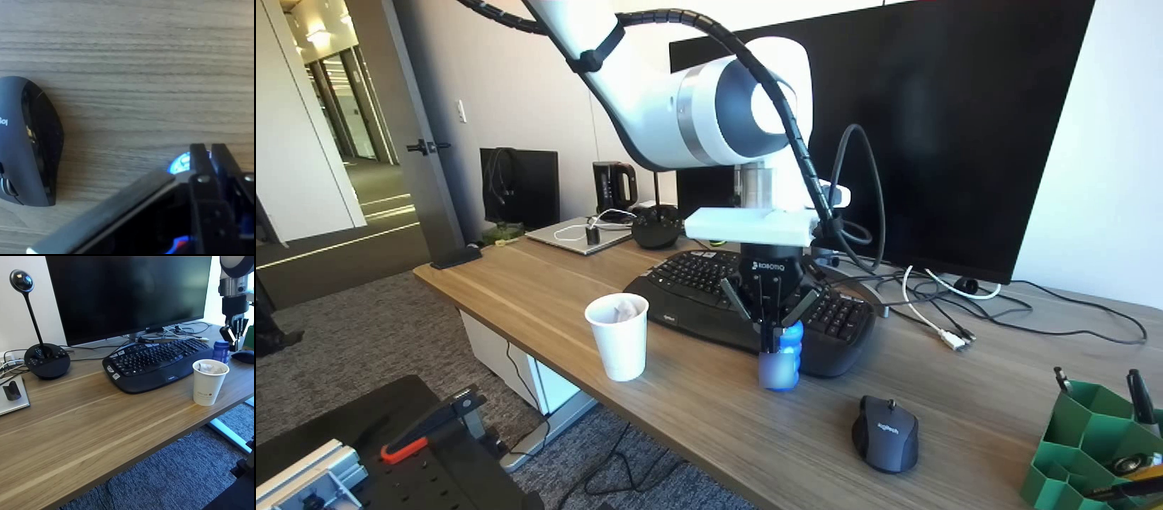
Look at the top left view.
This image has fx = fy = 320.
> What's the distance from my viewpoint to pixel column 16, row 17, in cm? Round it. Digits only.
26
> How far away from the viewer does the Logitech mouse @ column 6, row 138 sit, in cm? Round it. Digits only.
24
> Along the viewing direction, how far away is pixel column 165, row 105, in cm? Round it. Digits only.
25
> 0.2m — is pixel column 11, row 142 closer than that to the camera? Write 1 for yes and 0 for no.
0
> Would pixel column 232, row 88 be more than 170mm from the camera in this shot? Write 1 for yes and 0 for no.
1
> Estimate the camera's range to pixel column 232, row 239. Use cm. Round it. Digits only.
8
